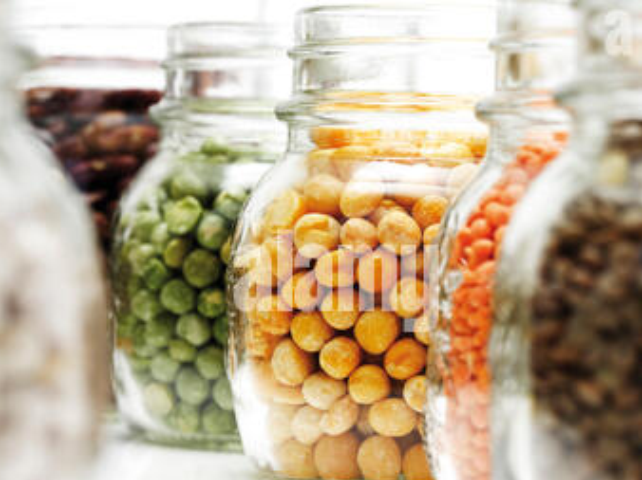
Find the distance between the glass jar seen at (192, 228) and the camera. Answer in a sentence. The depth at the glass jar seen at (192, 228) is 438 mm.
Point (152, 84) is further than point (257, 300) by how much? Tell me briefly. Depth-wise, point (152, 84) exceeds point (257, 300) by 82 mm.
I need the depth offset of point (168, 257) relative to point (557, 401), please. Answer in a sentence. Seen from the camera, point (168, 257) lies further off than point (557, 401) by about 133 mm.
